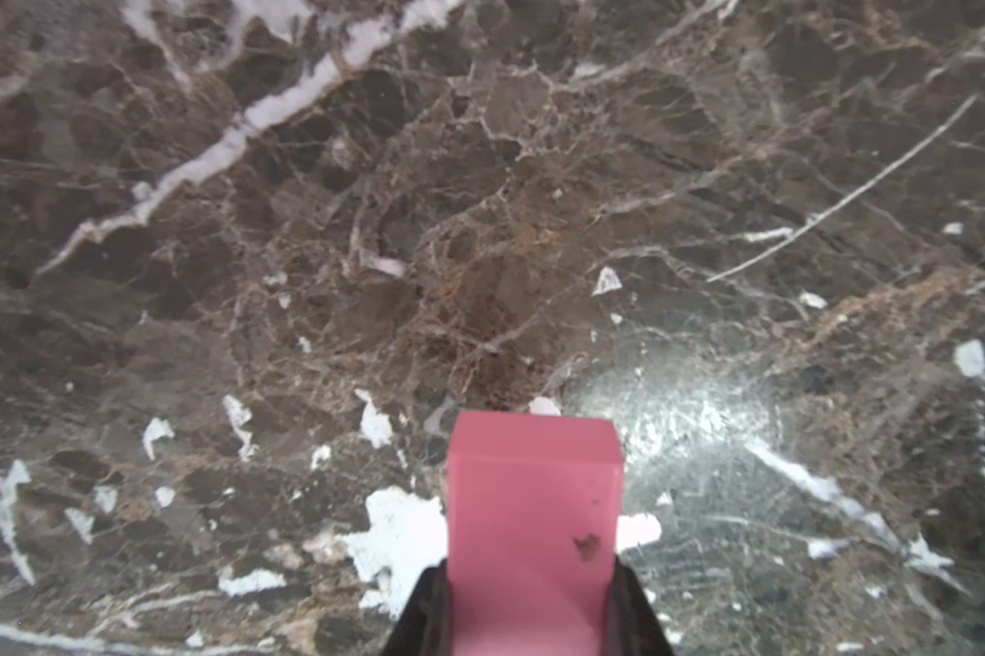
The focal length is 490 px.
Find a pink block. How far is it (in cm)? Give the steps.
Pixel: (536, 473)
Edge pixels: (448, 577), (608, 587)
Span in pixels = √((608 − 448)² + (587 − 577)²) = 160 px
Real span ≈ 2.7 cm
Depth = focal length × real span ÷ span in pixels = 490 × 2.7 ÷ 160 = 8.3 cm
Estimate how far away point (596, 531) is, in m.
0.08
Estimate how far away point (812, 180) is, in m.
0.11
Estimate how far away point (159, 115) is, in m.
0.11
